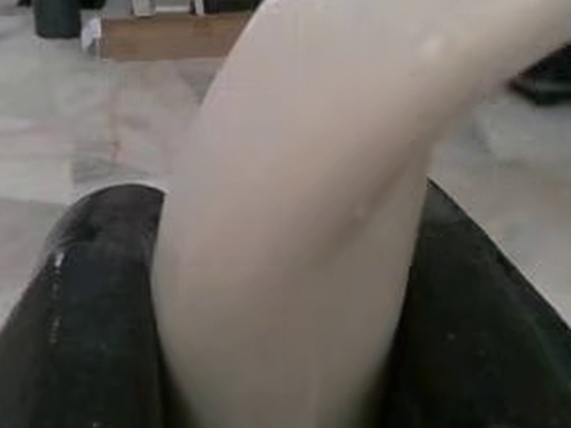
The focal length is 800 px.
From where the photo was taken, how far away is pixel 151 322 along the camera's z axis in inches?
2.70

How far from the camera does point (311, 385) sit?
0.065m

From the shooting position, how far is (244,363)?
63 mm

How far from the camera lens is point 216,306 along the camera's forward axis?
0.062 metres

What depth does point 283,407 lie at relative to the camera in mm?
66

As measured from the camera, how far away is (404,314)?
0.239 feet

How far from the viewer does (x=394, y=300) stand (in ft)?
0.219

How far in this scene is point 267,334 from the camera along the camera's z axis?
0.062 metres
